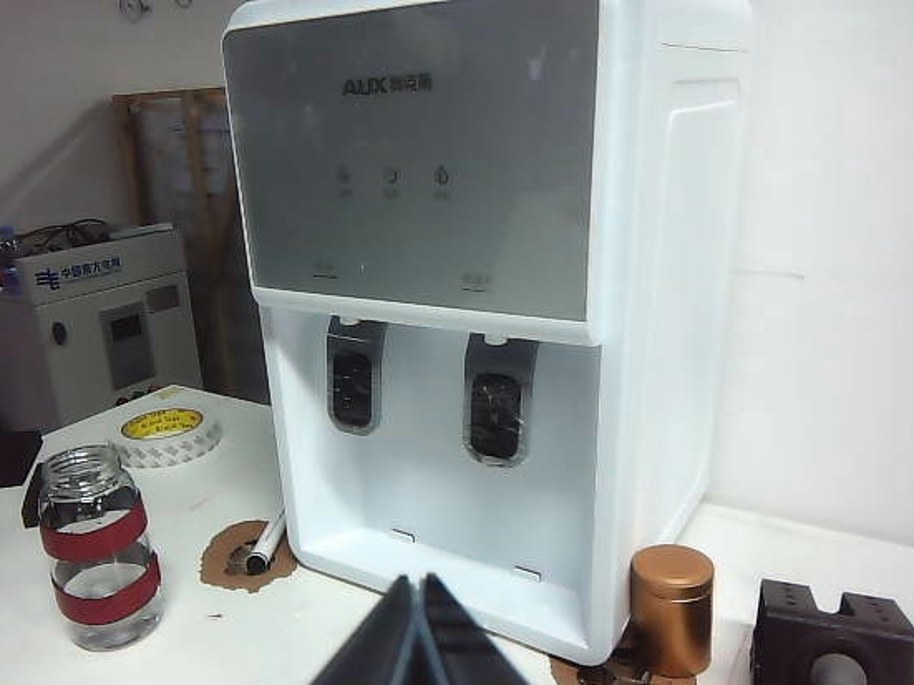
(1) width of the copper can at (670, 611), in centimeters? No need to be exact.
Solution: About 4 centimeters across.
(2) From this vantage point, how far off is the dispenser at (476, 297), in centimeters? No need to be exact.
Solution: About 40 centimeters from the camera.
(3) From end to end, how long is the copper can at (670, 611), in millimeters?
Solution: Estimated 77 millimeters.
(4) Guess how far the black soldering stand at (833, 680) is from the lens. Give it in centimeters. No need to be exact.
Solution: Its depth is about 34 centimeters.
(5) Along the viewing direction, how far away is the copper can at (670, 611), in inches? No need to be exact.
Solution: It's 17 inches away.
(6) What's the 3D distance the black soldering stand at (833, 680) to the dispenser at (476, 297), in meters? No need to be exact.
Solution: Looks like 0.24 meters.
